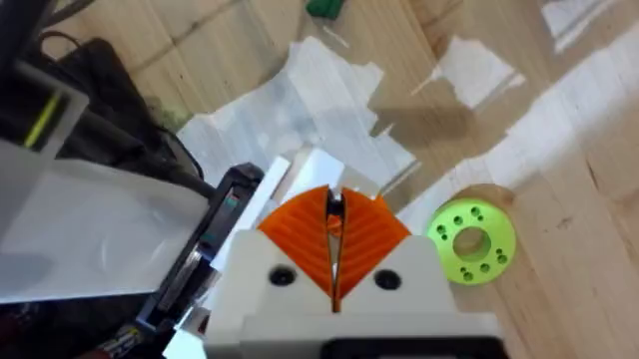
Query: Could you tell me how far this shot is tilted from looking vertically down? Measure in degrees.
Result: 11 deg
